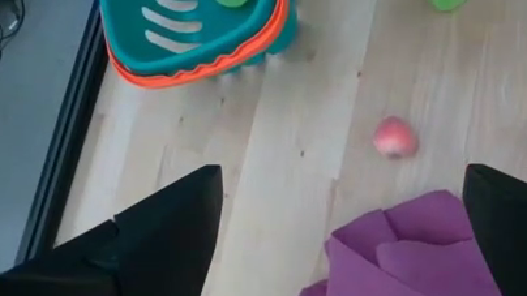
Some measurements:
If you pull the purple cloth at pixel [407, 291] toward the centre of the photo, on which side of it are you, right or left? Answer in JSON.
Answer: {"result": "left"}
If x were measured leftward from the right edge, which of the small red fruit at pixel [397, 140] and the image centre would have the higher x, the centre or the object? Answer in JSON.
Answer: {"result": "the centre"}
